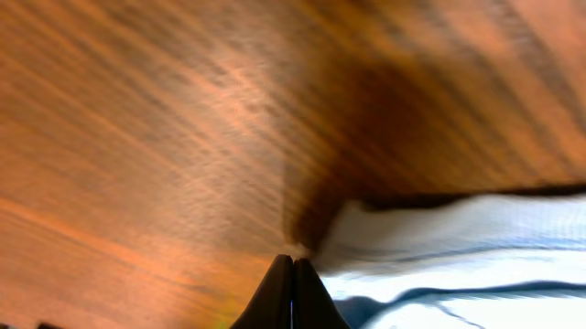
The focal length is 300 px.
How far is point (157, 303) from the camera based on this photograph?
16.5 centimetres

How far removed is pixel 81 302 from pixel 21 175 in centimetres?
12.9

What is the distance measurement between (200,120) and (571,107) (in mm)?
75

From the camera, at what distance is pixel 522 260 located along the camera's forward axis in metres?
0.081

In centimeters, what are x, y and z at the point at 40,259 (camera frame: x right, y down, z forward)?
(-12.9, 4.8, 15.0)

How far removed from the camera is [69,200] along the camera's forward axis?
107 millimetres

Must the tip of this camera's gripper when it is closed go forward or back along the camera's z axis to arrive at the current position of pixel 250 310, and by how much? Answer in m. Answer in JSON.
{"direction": "back", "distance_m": 0.035}

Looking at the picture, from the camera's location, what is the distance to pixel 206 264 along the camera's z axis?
0.122 meters

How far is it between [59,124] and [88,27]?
35 millimetres

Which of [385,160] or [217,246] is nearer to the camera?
[385,160]

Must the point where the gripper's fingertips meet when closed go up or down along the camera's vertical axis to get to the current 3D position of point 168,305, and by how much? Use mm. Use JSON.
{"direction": "down", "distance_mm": 44}

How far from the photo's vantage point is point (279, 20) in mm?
53

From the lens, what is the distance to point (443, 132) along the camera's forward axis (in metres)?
0.062

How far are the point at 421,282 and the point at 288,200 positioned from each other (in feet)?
0.172

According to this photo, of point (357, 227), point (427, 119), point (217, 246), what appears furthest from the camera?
point (217, 246)

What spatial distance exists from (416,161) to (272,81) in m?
0.037

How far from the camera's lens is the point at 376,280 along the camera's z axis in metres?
0.101

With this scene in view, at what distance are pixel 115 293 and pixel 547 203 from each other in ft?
0.644

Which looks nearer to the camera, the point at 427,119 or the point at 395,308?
the point at 427,119

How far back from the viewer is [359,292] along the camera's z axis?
109mm

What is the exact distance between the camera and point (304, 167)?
7.6 cm

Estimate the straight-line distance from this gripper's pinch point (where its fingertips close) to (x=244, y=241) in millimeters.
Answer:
20

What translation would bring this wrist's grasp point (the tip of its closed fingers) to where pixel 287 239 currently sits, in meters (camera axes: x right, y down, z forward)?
(-0.001, -0.009, 0.003)

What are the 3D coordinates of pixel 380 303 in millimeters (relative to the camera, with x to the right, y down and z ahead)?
(32, 52, 111)

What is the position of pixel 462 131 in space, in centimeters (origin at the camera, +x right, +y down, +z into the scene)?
(3.5, -0.7, 6.1)

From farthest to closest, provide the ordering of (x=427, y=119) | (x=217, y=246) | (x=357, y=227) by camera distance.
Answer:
(x=217, y=246)
(x=357, y=227)
(x=427, y=119)

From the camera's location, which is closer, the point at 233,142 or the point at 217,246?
the point at 233,142
